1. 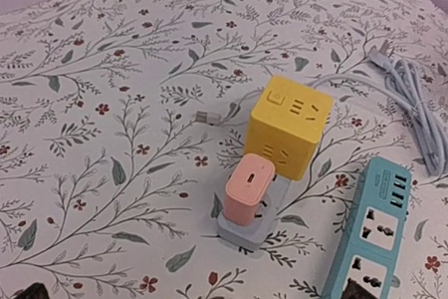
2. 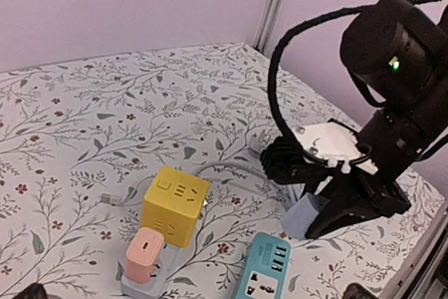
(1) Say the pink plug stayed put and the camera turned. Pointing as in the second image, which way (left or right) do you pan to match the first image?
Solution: left
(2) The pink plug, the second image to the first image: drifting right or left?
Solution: right
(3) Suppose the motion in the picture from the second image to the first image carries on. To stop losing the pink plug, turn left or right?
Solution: right
